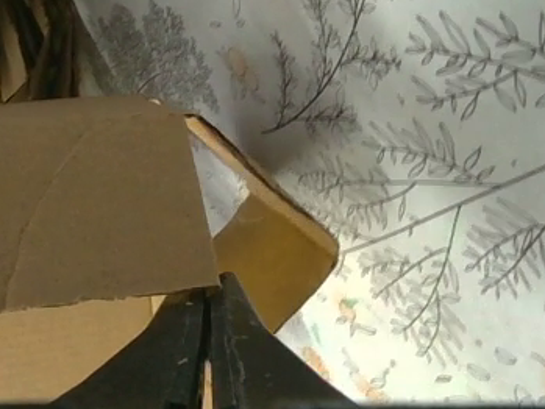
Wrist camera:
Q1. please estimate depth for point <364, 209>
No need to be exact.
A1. About 20 centimetres

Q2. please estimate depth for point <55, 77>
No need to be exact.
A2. About 32 centimetres

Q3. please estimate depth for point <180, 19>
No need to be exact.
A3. About 24 centimetres

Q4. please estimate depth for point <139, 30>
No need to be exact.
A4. About 27 centimetres

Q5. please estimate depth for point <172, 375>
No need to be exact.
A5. About 9 centimetres

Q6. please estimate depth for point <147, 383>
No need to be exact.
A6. About 8 centimetres

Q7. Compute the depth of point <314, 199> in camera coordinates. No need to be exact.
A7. About 22 centimetres

